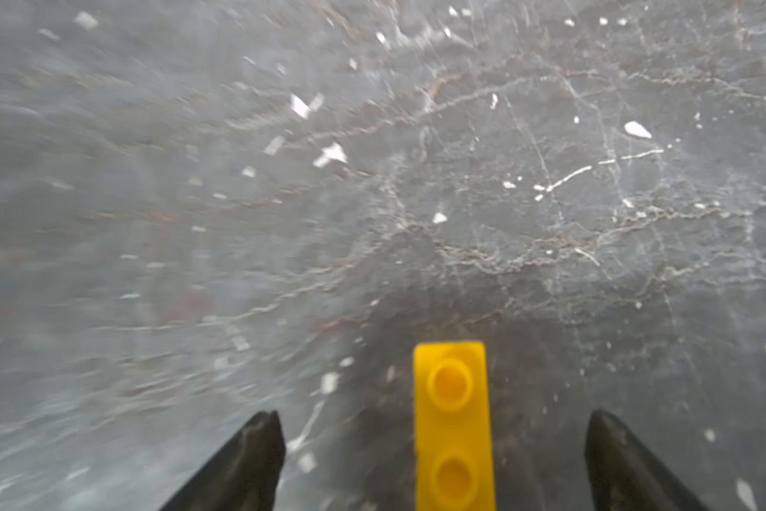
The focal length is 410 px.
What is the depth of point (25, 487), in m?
0.119
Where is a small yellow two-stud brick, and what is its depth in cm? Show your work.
Location: (454, 436)
Opposite edges: (414, 437), (491, 435)
Size in pixels = √((491 - 414)² + (437 - 435)²) = 77 px
Real size ≈ 1.6 cm
Distance from the camera = focal length × real size / size in pixels = 410 × 1.6 / 77 = 8.5 cm
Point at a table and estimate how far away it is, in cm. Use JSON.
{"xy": [571, 117], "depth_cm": 15.0}
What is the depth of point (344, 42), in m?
0.167
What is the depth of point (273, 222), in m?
0.143
